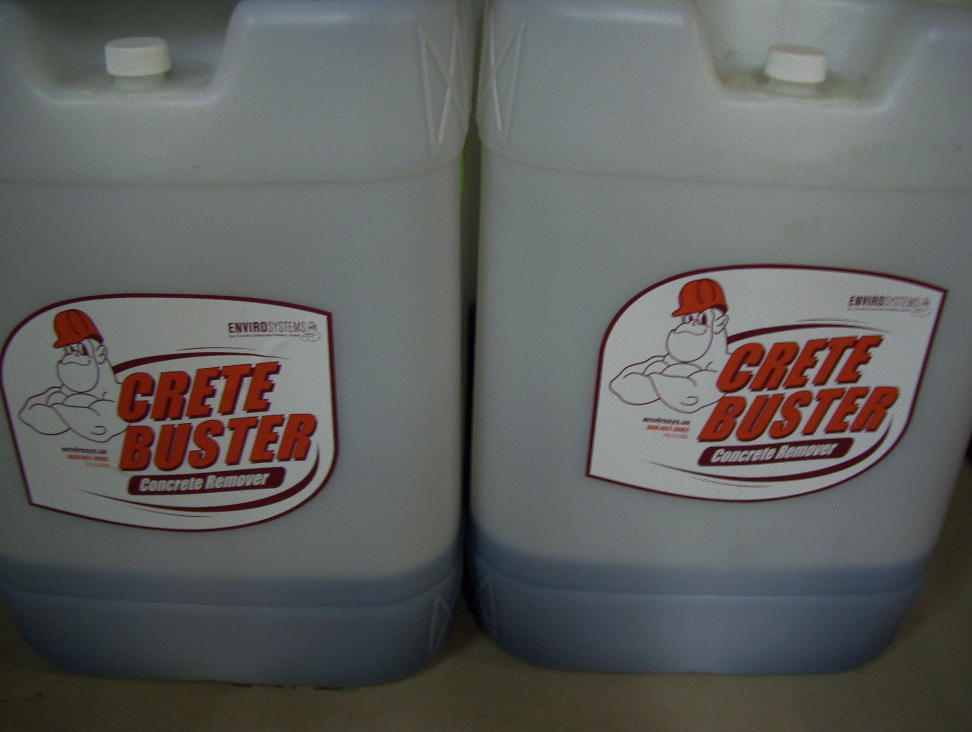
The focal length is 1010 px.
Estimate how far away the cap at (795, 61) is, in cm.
55.5
